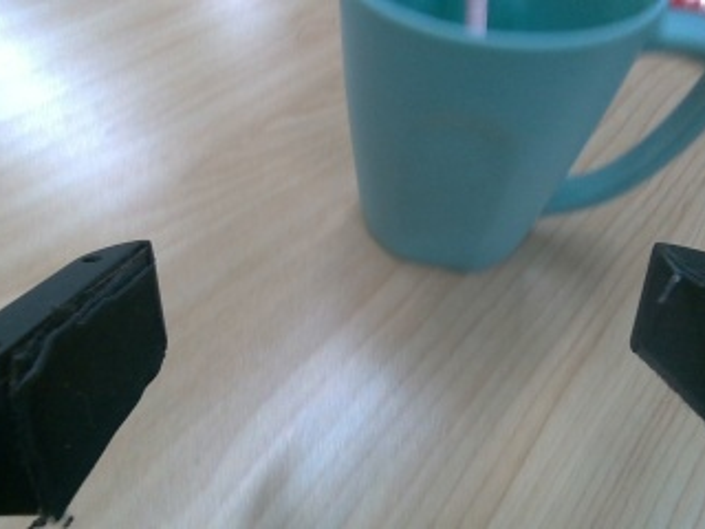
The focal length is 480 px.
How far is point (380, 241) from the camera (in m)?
0.194
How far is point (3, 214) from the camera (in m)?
0.203
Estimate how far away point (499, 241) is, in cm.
17.7
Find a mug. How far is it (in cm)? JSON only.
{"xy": [485, 122], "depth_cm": 12.6}
